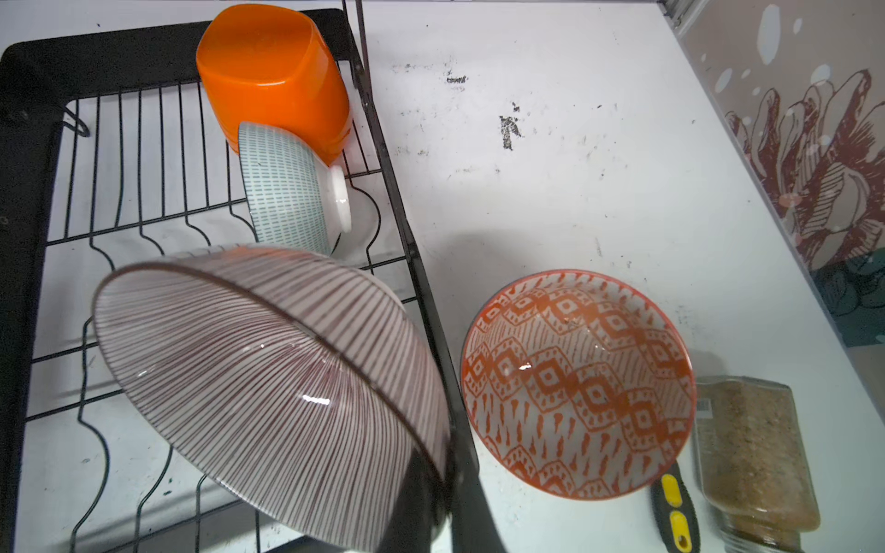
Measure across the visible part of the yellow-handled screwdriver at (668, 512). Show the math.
Physical size ~ 2.8 cm
Edges: (654, 517), (693, 506)
Apparent size = sqrt((693 - 654)**2 + (517 - 506)**2) = 41 px
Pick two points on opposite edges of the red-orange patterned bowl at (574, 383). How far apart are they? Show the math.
Physical size ~ 11.6 cm
Edges: (470, 415), (688, 354)
Apparent size = sqrt((688 - 470)**2 + (415 - 354)**2) = 226 px
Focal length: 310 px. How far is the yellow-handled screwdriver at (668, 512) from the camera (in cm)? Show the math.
Distance = focal length * physical size / apparent size = 310 * 2.8 / 41 = 21.2 cm
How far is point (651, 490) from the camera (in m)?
0.24
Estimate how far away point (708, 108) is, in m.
0.41
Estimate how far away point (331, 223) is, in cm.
22.2
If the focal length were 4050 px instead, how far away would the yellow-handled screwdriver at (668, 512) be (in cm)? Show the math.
Distance = focal length * physical size / apparent size = 4050 * 2.8 / 41 = 276.6 cm
